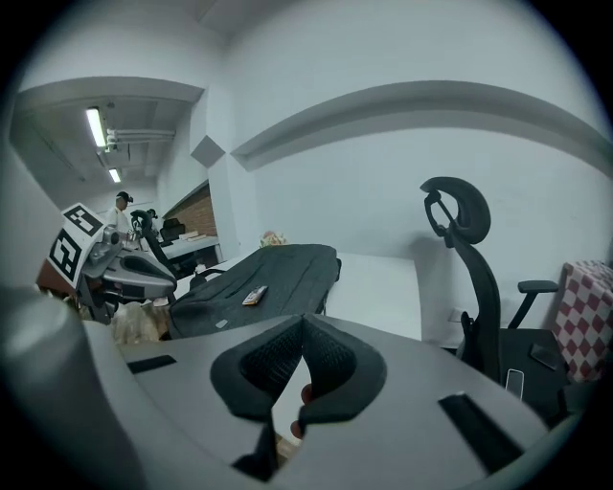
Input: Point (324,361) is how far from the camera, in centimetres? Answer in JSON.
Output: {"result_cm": 7.1}
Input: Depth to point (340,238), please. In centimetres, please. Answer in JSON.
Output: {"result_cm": 82.9}
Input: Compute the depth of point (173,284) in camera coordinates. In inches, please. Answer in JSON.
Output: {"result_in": 6.5}
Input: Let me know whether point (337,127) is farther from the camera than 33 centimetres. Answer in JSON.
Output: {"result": true}
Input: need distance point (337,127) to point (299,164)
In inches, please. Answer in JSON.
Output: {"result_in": 12.2}
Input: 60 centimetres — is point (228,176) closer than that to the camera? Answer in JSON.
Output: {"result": false}
